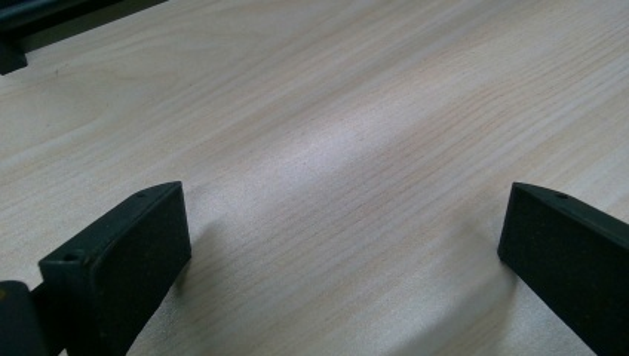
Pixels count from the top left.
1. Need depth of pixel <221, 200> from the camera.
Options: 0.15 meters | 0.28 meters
0.15 meters
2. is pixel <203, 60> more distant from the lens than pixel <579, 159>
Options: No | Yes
Yes
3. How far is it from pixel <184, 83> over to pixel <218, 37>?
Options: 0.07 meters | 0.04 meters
0.04 meters
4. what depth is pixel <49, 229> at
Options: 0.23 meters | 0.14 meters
0.14 meters
